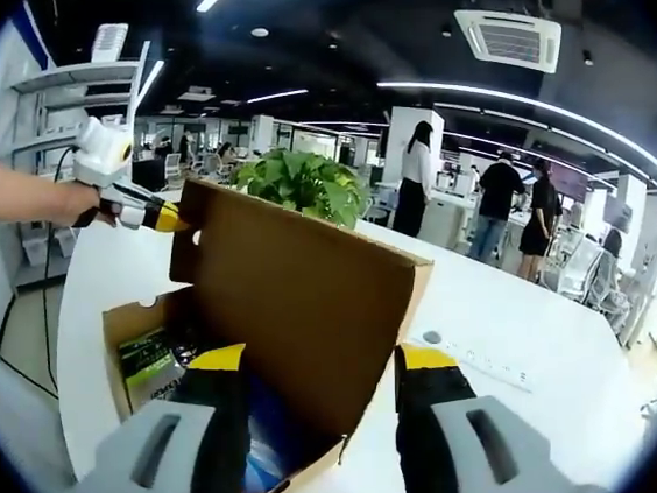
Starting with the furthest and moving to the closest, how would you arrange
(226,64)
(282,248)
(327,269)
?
1. (226,64)
2. (282,248)
3. (327,269)

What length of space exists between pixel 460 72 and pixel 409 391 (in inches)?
161.47

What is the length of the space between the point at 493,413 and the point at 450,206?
309.6 centimetres

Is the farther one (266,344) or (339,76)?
(339,76)

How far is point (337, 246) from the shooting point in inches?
6.40

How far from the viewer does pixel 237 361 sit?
8.8 centimetres

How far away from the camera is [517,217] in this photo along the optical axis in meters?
2.308

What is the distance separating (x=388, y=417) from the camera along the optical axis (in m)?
0.256

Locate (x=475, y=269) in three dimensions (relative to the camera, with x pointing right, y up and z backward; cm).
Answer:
(53.0, -8.6, -76.8)

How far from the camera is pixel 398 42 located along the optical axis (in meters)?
2.281

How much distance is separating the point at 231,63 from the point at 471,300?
16.099 ft

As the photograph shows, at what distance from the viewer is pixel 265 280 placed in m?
0.214

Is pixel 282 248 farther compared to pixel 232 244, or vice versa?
pixel 232 244

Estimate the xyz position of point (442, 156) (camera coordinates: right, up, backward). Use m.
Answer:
(2.929, 2.277, -5.525)

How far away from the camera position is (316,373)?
0.598 ft

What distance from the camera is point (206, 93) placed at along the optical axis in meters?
4.596

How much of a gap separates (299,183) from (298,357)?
46.7 centimetres
